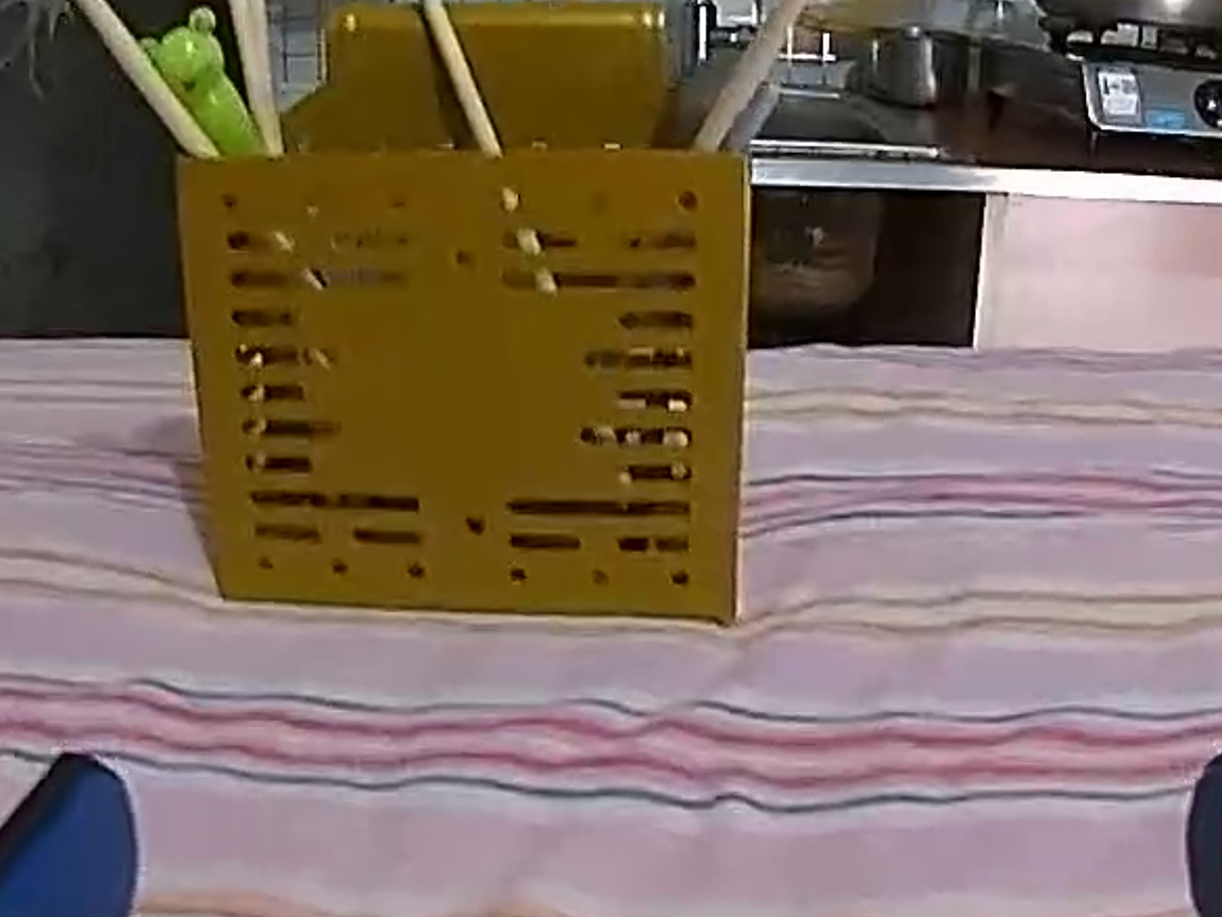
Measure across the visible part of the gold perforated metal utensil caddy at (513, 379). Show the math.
True span ≈ 15.1 cm
Opposite edges: (193, 370), (745, 386)
Apparent span = √((745 - 193)² + (386 - 370)²) = 552 px
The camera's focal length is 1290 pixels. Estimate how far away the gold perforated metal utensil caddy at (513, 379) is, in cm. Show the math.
Depth = focal length × true span / apparent span = 1290 × 15.1 / 552 = 35.3 cm
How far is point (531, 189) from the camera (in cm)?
32.3
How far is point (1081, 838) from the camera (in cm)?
25.6
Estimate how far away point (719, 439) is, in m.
0.34
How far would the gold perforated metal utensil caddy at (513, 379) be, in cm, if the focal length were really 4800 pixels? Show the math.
Depth = focal length × true span / apparent span = 4800 × 15.1 / 552 = 131.3 cm
